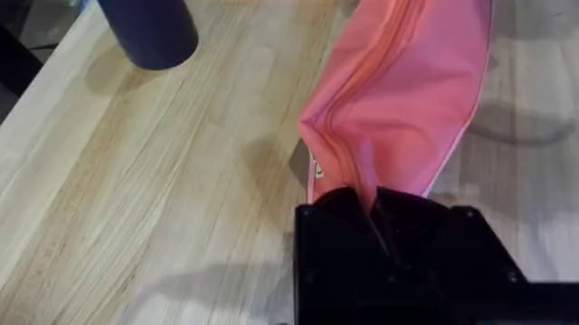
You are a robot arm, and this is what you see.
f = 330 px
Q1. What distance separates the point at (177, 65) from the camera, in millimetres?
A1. 327 millimetres

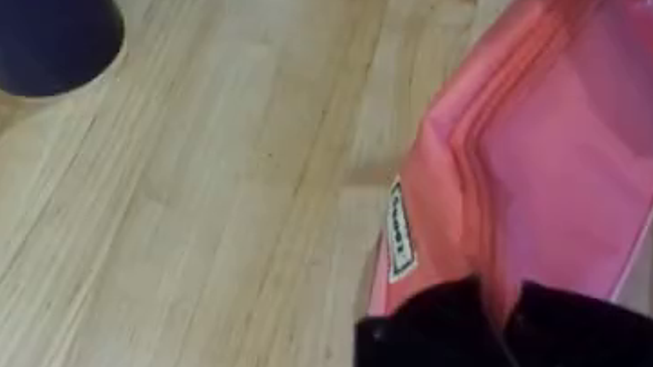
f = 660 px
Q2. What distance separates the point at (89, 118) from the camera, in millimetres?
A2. 324 millimetres

